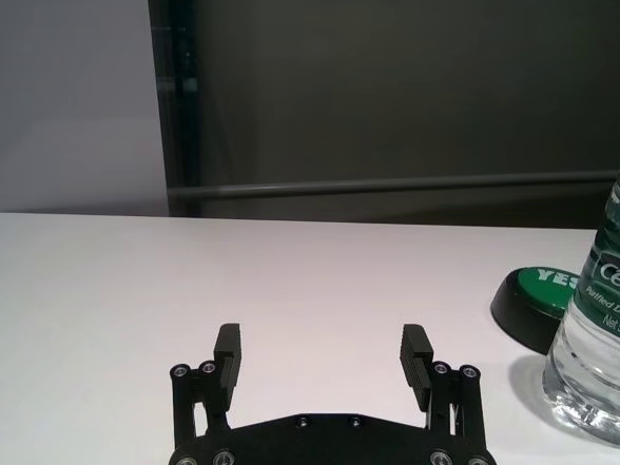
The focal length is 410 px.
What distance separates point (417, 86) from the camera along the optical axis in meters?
0.559

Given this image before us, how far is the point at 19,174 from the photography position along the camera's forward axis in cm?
43.0

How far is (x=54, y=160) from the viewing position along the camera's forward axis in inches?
16.90

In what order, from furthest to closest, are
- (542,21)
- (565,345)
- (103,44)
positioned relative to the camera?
(542,21), (103,44), (565,345)

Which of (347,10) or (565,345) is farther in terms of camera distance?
(347,10)

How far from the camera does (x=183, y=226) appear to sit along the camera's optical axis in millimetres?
444

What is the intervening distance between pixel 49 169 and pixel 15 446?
12.42 inches

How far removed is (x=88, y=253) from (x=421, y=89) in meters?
0.457

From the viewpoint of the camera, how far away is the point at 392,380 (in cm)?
26.2

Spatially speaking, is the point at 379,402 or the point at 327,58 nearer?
the point at 379,402

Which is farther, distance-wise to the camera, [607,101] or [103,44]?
[607,101]

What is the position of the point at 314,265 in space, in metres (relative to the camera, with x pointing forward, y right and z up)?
(0.385, 0.004, -0.030)

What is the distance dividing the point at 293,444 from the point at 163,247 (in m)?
0.341

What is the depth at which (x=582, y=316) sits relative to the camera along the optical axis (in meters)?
0.226

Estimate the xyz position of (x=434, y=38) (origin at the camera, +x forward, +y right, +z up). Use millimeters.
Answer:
(537, 164, 254)

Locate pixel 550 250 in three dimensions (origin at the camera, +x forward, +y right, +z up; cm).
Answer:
(43.9, 25.4, -1.9)

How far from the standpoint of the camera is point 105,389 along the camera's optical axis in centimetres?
24.1

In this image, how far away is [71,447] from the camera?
20.7 centimetres

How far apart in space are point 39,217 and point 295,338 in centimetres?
33.7

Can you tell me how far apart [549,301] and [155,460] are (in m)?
0.264

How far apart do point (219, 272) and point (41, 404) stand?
165 mm

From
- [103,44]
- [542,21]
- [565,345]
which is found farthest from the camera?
[542,21]

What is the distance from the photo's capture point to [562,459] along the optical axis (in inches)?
8.62
